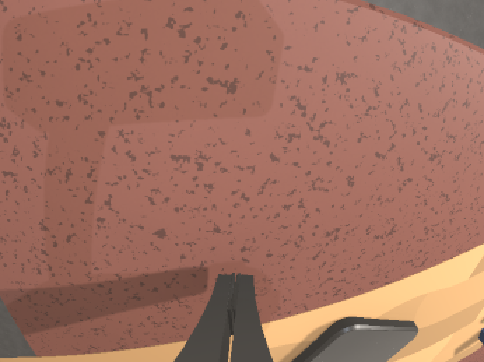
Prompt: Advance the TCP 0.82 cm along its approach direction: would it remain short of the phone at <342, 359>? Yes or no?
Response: yes

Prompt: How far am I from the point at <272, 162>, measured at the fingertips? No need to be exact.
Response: 4 cm.

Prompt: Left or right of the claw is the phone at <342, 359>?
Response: My answer: right.

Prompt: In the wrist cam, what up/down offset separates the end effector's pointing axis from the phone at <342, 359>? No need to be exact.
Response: Approximately 8 cm down.

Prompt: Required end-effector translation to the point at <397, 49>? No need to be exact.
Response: I'd say 5 cm to the right, 8 cm up and 1 cm forward.

